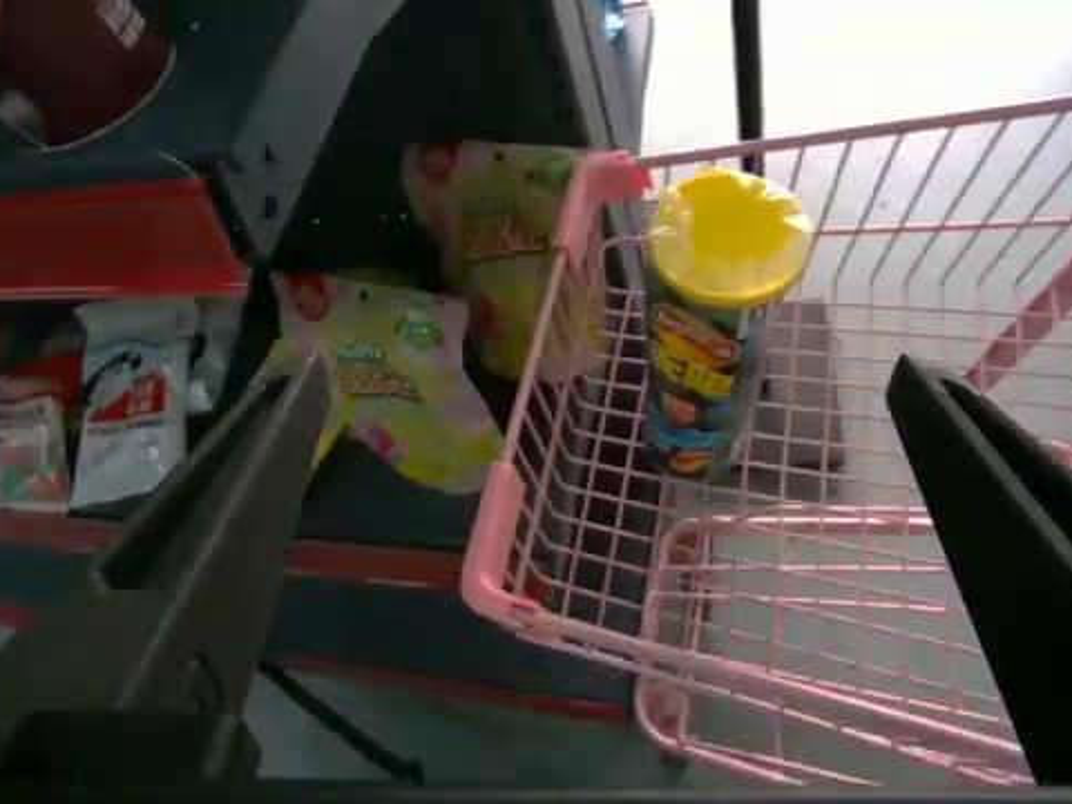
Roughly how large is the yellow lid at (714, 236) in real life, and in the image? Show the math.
Physical size: about 6.8 cm
Edge pixels: (652, 224), (807, 256)
Size in the image = sqrt((807 - 652)^2 + (256 - 224)^2) = 158 px
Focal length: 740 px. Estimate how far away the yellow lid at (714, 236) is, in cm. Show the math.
Depth = focal length * physical size / size in the image = 740 * 6.8 / 158 = 31.8 cm
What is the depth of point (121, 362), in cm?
74.6
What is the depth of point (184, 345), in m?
0.74
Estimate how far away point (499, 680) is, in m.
0.93
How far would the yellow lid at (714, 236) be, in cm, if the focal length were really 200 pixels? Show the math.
Depth = focal length * physical size / size in the image = 200 * 6.8 / 158 = 8.6 cm
